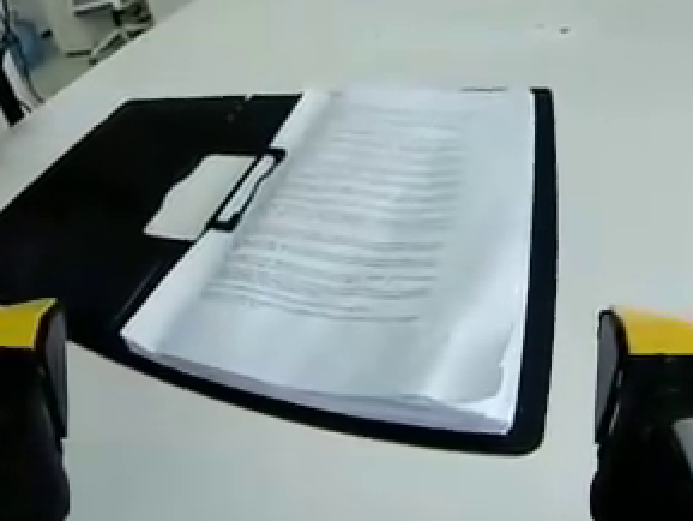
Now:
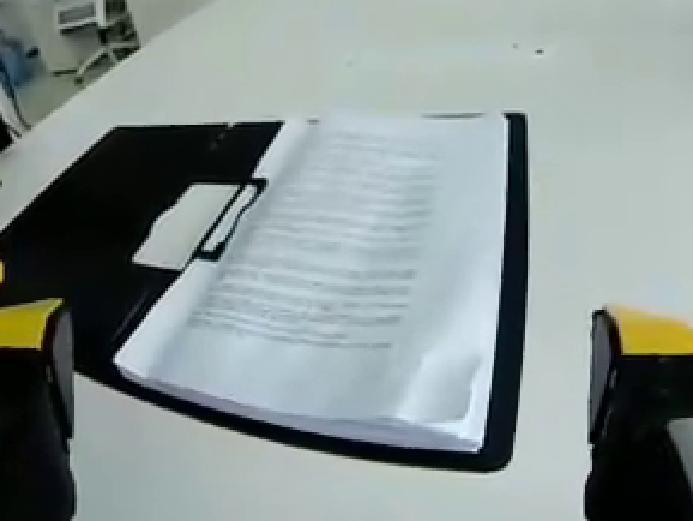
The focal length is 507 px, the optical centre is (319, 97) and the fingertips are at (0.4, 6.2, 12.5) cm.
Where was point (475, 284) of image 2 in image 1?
[506, 257]
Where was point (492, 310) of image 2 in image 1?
[522, 284]
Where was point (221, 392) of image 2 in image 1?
[235, 367]
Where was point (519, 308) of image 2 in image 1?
[549, 283]
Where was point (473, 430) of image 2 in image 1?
[503, 410]
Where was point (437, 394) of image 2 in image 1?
[467, 371]
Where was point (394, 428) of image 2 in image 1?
[419, 407]
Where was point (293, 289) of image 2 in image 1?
[314, 260]
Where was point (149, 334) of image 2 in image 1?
[160, 306]
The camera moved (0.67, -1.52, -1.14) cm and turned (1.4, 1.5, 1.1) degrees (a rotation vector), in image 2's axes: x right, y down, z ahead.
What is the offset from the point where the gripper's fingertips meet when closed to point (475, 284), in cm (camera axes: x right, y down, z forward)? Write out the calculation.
In image 1: (506, 257)
Lens distortion: noticeable, but triangulation still works here
With the camera's turn undone = (506, 257) rotated by (-1.4, -1.5, -1.1) degrees = (496, 266)
Parallax in x = 496 - 475 = 21 px
Pixels from centre = 496 - 319 = 177 px
Depth = (focal length * move right - pixels from centre * move ahead) / parallax = (507 * 0.67 - 177 * (-1.14)) / 21 = (339.69 - (-201.78)) / 21 = 541.47 / 21 = 25.8 cm
Right of the camera ≈ 8.7 cm
Down from the camera ≈ 10.4 cm
Offset = (right, down, depth) - fingertips = (8.7, 10.4, 25.8) - (0.4, 6.2, 12.5) = (8.3, 4.2, 13.3) cm
Between the fingers? no
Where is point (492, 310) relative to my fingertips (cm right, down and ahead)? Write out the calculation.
In image 1: (522, 284)
Lens distortion: too large to triangulate
Depth by eye ≈ 24.7 cm
Right of the camera ≈ 9.4 cm
Down from the camera ≈ 11.6 cm
Offset = (right, down, depth) - fingertips = (9.4, 11.6, 24.7) - (0.4, 6.2, 12.5) = (9.0, 5.4, 12.2) cm
Between the fingers? no
